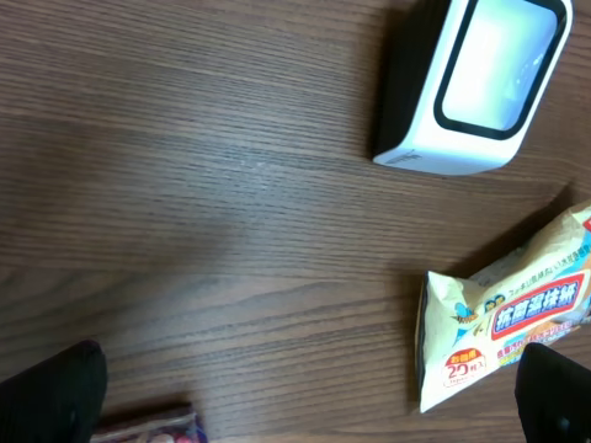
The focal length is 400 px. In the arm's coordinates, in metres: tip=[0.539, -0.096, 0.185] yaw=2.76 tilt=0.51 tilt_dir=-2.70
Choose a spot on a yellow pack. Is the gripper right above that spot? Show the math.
Yellow pack: at (534, 295)
Going straight down, the gripper lands at: (205, 247)
Offset right in the picture ≈ 0.251 m
Offset up in the picture ≈ -0.044 m
Picture right, in the arm's axes = (cos(yaw), sin(yaw)) = (cos(2.76), sin(2.76)) = (-0.928, 0.372)
Picture up, in the arm's axes = (-sin(yaw), cos(yaw)) = (-0.372, -0.928)
Move = offset right × picture right + offset up × picture up = 0.251 × (-0.928, 0.372) + (-0.044) × (-0.372, -0.928) = (-0.217, 0.134) m
New position = tip + move = (0.539, -0.096) + (-0.217, 0.134) = (0.322, 0.038) m
Length of the move = √((-0.217)² + 0.134²) = 0.255 m
Lined up (within 0.02 m)? 0.255 ≥ 0.02, so no
